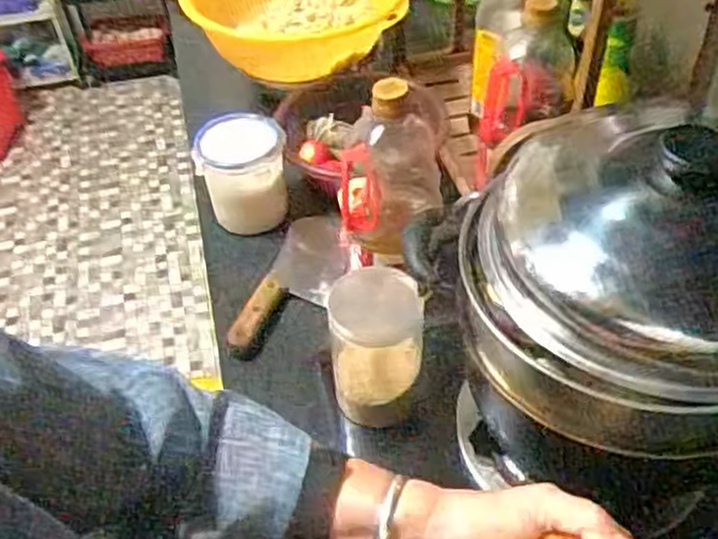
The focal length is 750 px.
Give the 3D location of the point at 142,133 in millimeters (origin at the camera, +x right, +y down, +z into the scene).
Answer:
(-683, -430, 2360)

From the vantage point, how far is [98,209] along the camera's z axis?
2123mm

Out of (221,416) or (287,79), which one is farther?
(287,79)

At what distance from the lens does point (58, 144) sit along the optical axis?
2.315 meters

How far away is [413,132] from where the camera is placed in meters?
0.736

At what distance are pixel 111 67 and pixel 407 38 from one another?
5.506ft

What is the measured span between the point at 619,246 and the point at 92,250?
1788 millimetres

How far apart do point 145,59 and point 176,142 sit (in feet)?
1.229

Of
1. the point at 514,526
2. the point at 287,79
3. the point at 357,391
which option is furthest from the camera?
the point at 287,79

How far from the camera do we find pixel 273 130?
34.96 inches

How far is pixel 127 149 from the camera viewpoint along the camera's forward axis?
2319mm

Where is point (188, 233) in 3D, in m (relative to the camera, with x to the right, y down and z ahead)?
(-0.469, -0.098, 2.048)

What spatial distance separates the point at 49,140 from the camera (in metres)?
2.326

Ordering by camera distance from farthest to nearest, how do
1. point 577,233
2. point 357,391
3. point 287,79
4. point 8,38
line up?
1. point 8,38
2. point 287,79
3. point 357,391
4. point 577,233

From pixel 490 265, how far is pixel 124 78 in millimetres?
2282

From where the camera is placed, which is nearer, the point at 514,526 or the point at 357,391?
the point at 514,526

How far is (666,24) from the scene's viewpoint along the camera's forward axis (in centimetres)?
76.1

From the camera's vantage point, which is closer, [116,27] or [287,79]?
[287,79]

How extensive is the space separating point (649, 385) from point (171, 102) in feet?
7.487

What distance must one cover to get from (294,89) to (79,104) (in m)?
1.606

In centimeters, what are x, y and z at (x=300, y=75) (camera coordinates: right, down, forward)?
(-8.2, -27.1, 104.4)

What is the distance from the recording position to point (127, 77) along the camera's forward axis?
253.0cm

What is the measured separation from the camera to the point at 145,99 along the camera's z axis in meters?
2.508
